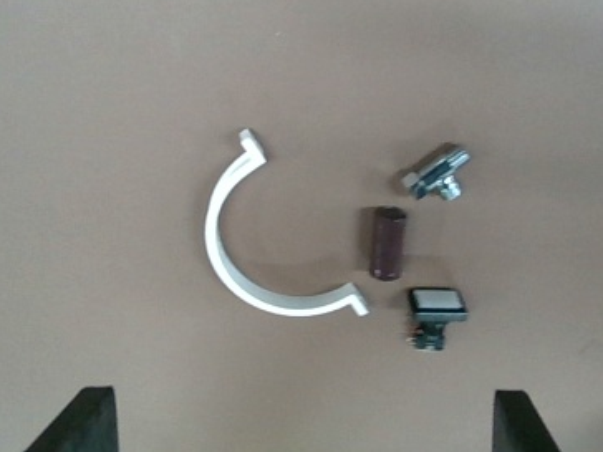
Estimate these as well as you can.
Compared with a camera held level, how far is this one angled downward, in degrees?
about 66 degrees

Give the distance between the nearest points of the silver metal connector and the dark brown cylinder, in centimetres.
about 1.7 centimetres

